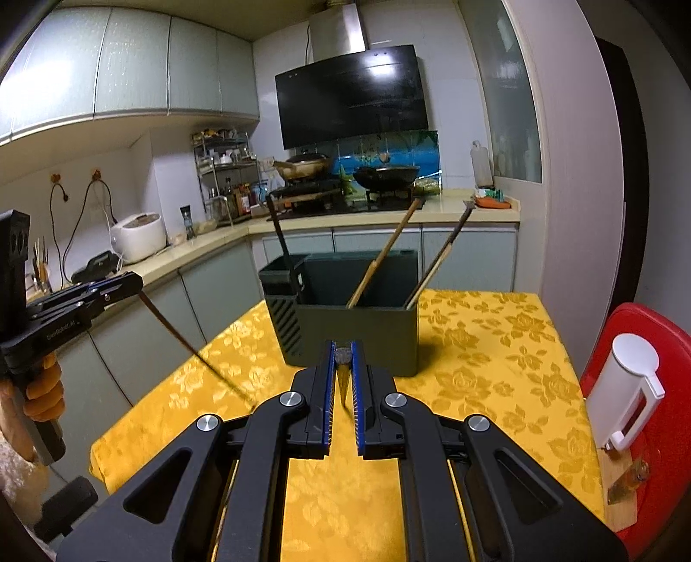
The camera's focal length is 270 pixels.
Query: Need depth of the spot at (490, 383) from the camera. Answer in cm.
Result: 30.3
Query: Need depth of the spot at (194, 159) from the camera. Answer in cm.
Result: 125.2
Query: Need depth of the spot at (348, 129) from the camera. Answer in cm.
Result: 127.4
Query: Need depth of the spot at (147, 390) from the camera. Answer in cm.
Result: 68.9
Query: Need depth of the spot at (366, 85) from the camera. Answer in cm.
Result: 112.8
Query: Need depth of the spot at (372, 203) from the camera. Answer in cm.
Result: 122.8
